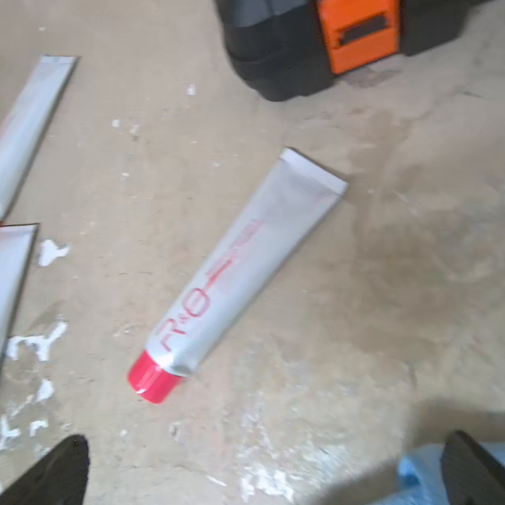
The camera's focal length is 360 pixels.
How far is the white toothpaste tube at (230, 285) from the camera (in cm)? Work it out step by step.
Real span ≈ 16.3 cm
Endpoints: (147, 399), (318, 165)
Span in the image = √((318 - 147)² + (399 - 165)²) = 290 px
Depth = focal length × real span / span in the image = 360 × 16.3 / 290 = 20.2 cm
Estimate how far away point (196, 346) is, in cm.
20.4
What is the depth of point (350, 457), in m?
0.18
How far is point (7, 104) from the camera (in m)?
0.36
